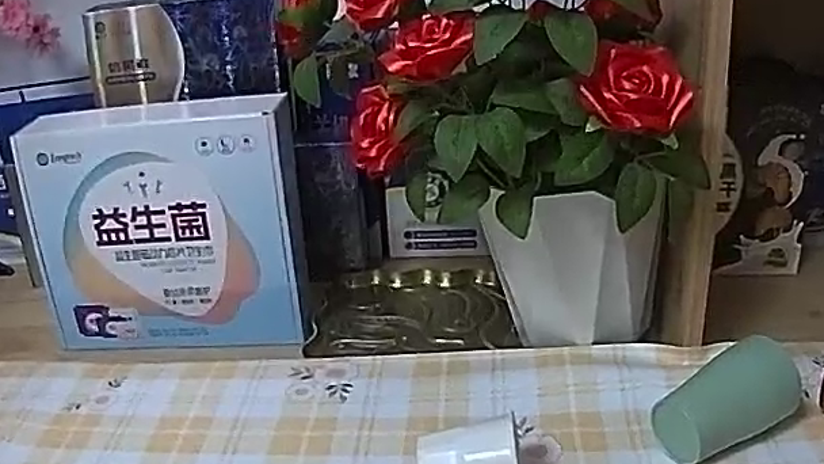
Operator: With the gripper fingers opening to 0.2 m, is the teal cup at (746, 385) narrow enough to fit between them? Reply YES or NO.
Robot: YES
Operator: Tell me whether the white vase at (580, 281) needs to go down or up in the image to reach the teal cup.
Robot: Down
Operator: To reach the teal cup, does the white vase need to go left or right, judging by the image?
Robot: Right
